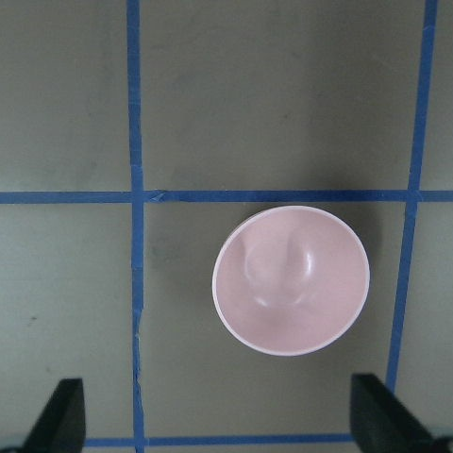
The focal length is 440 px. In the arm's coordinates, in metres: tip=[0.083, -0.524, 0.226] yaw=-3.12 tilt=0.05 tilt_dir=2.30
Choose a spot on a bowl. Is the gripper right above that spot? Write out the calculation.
Bowl: at (290, 280)
Where the gripper would land: (189, 258)
Error right in the image ≈ 0.089 m
Error up in the image ≈ -0.023 m
Image right, in the arm's axes = (cos(yaw), sin(yaw)) = (cos(-3.12), sin(-3.12)) = (-1.000, -0.022)
Image up, in the arm's axes = (-sin(yaw), cos(yaw)) = (0.022, -1.000)
Move = error right × image right + error up × image up = 0.089 × (-1.000, -0.022) + (-0.023) × (0.022, -1.000) = (-0.090, 0.021) m
New position = tip + move = (0.083, -0.524) + (-0.090, 0.021) = (-0.007, -0.503) m
Length of the move = √((-0.090)² + 0.021²) = 0.092 m
Lined up (within 0.02 m)? 0.092 ≥ 0.02, so no
